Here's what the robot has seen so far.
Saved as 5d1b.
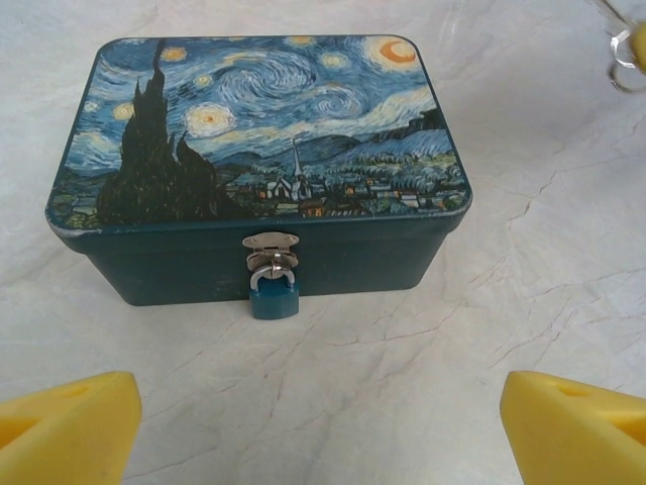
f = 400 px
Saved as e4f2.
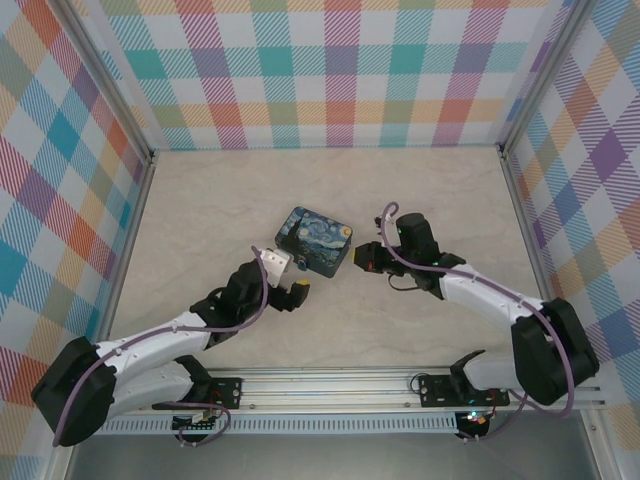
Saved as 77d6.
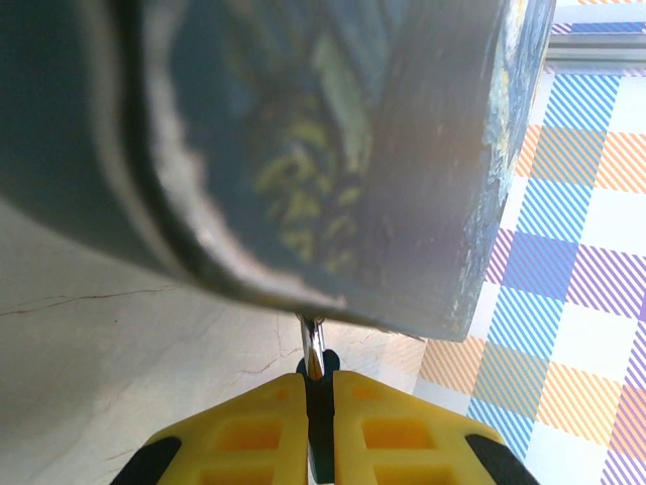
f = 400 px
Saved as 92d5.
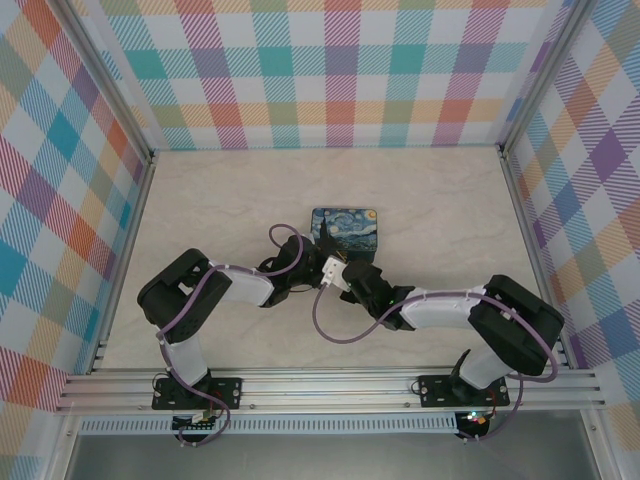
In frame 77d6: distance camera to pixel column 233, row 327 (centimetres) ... 14.5
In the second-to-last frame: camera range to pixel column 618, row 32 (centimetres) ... 57.1
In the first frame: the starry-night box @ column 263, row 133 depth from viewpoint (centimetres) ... 18.0
